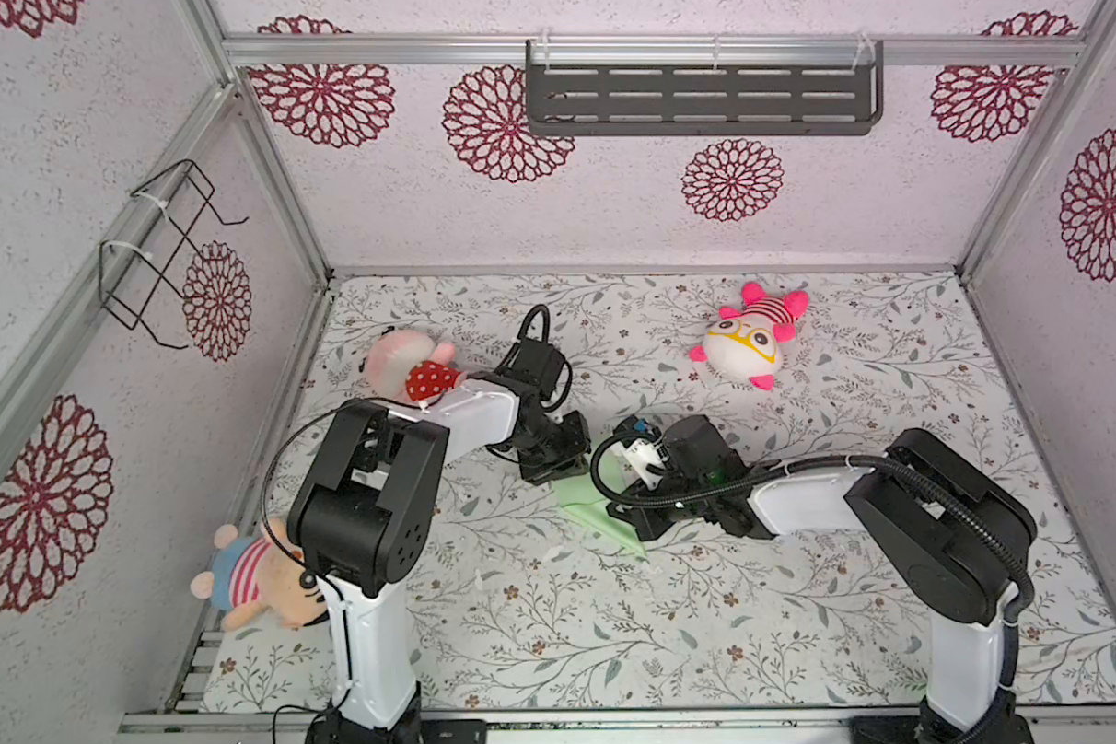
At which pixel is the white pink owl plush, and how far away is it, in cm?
(745, 345), 102.8 cm
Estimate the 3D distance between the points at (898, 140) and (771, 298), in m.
0.319
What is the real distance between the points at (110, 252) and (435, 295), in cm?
52.2
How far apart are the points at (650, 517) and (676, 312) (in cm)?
42.9
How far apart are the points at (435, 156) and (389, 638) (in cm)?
75.0
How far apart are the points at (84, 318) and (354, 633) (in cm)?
42.4
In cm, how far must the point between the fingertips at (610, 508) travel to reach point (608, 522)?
2.2
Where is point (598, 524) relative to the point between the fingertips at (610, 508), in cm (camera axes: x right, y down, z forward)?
-1.6, 1.7, -1.8
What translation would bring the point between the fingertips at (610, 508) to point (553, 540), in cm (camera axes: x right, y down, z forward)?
-7.5, 3.8, -1.9
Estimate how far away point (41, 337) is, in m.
0.661
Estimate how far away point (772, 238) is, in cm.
124.2
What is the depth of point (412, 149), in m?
1.090
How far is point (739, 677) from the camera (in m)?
0.812
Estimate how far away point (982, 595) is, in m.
0.498
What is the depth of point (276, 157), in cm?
107.3
